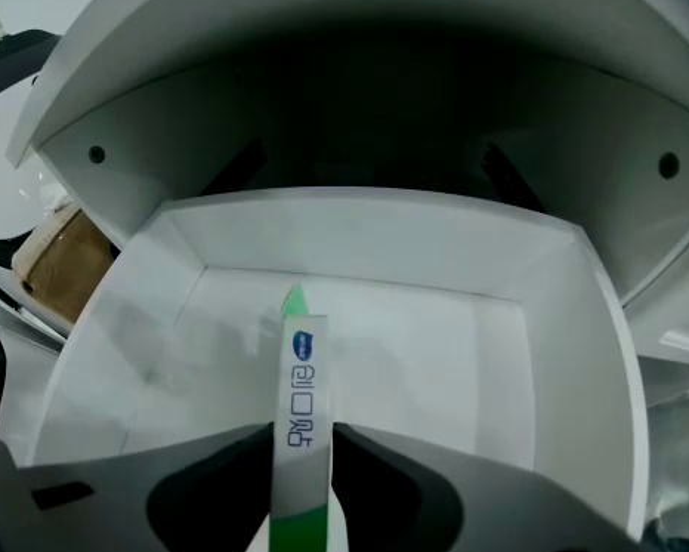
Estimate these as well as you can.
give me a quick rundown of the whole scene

A gripper with black fingers is holding a slim white and green box over an open white drawer. The drawer looks otherwise empty, and the cabinet space behind it is dark. Something brown is partly visible off to the left.

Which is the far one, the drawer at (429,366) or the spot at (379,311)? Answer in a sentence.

The spot at (379,311) is more distant.

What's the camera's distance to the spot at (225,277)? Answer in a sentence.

The camera is 19.9 cm from the spot at (225,277).

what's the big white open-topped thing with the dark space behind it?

An open drawer

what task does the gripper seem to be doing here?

Moving a small box into or out of a drawer

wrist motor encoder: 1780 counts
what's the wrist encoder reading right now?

1780 counts

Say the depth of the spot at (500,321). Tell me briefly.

About 15.7 cm from the camera.

